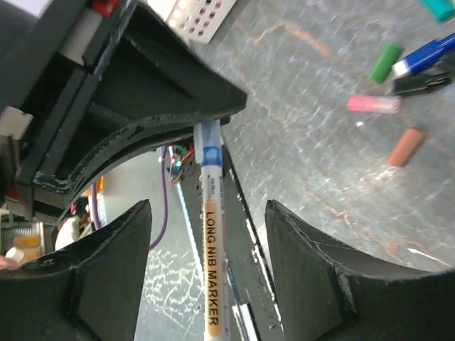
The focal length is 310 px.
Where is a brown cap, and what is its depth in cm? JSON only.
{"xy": [413, 136], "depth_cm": 22.6}
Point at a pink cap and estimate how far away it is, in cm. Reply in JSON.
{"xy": [383, 104], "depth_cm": 24.5}
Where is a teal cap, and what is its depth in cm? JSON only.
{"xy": [446, 13], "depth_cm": 21.5}
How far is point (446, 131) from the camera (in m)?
0.216
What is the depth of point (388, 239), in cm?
24.5
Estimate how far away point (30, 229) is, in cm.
330.3
